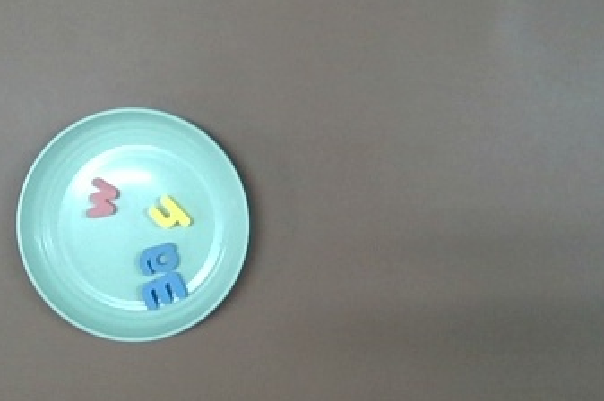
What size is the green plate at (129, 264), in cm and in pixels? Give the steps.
Actual span ≈ 19.8 cm
Opposite edges: (132, 110), (132, 341)
Apparent span = 341 - 110 = 231 px
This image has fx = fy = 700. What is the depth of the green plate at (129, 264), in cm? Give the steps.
Depth = focal length · actual span / apparent span = 700 · 19.8 / 231 = 60.0 cm
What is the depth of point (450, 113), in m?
0.600
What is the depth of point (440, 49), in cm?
59.9
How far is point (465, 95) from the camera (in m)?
0.599
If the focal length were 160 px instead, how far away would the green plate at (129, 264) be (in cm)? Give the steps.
Depth = focal length · actual span / apparent span = 160 · 19.8 / 231 = 13.7 cm
